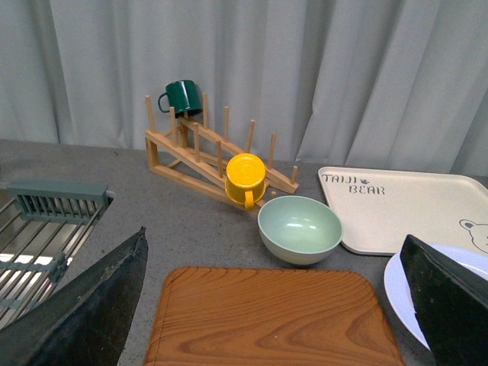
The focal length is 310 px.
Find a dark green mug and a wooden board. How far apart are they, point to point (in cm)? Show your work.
Dark green mug: at (181, 91), depth: about 67.1 cm
Wooden board: at (221, 316), depth: about 39.3 cm
Difference across the image: about 39.3 cm
Depth difference = 67.1 - 39.3 = 27.8 cm
Distance = sqrt(difference across the image^2 + depth difference^2) = sqrt(39.3^2 + 27.8^2) = 48.1 cm
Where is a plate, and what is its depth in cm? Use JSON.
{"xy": [404, 313], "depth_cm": 38.9}
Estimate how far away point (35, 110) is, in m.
0.742
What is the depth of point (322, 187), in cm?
67.1
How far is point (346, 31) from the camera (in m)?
0.595
